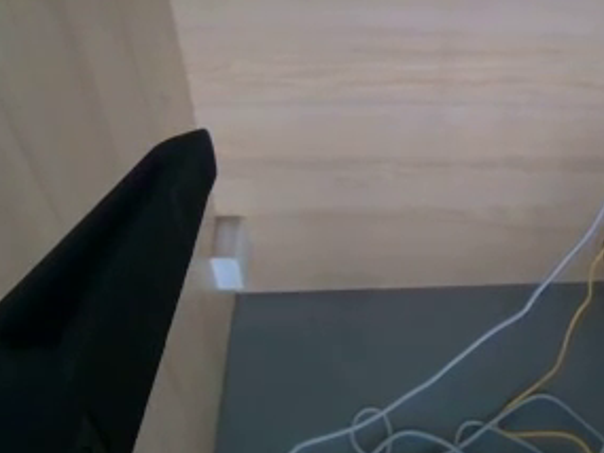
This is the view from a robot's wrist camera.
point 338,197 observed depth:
1047 millimeters
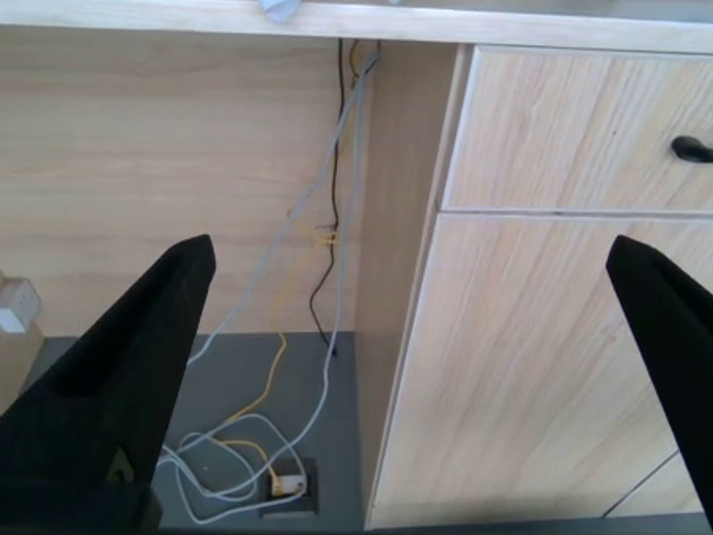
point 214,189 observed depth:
959 millimeters
